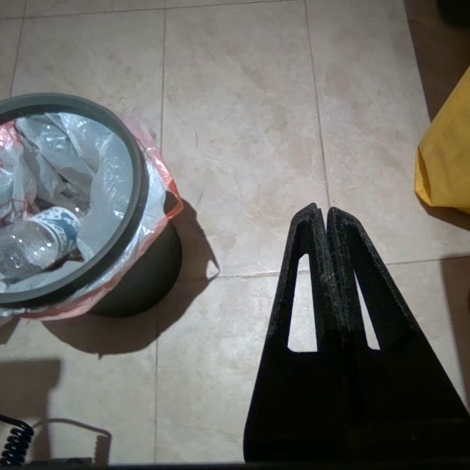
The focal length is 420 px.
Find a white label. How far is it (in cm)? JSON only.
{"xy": [56, 219], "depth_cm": 53.4}
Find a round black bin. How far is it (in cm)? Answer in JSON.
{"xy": [146, 282], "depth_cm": 61.6}
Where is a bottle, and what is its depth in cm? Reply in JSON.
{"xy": [36, 240], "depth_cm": 51.2}
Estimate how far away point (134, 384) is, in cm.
66.4
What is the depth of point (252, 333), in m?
0.691
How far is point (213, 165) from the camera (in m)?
0.780
